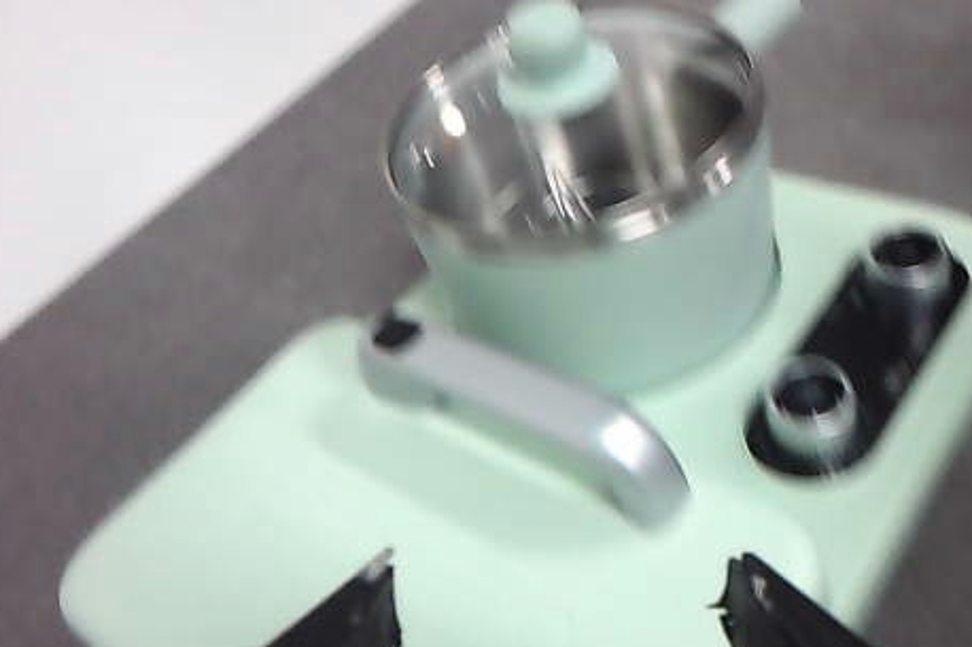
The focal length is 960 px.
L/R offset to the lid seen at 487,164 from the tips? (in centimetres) 3.5 left
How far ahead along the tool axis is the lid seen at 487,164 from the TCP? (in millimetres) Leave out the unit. 332
